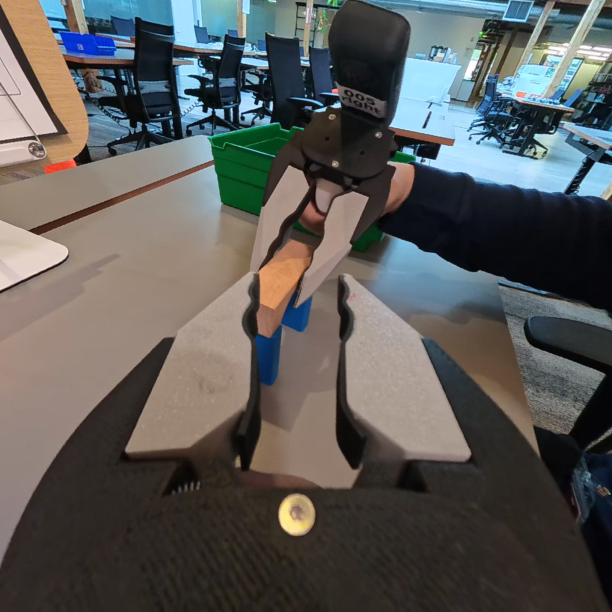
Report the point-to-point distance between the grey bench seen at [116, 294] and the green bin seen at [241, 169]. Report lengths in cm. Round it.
26 centimeters
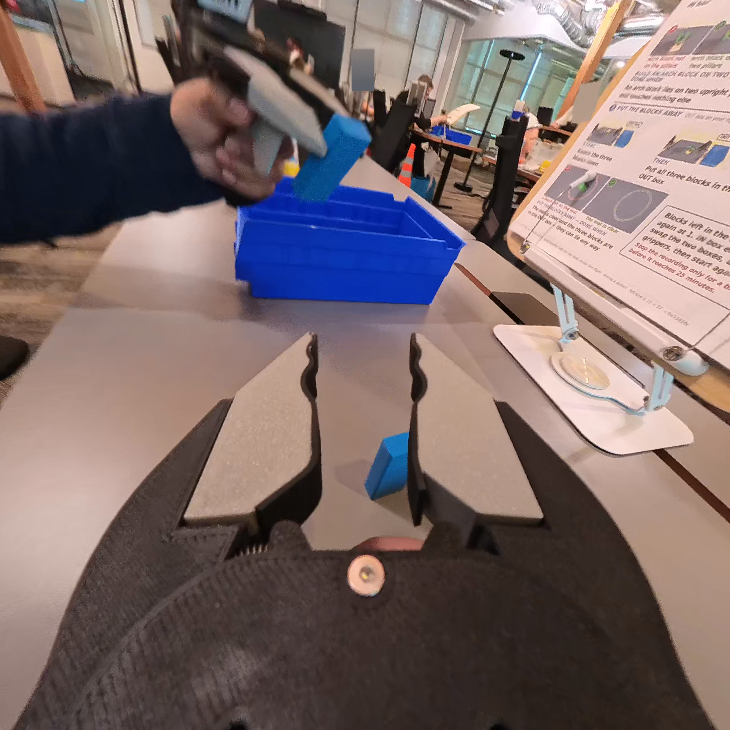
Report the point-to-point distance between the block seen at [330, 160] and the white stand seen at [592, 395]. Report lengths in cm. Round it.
40 centimeters
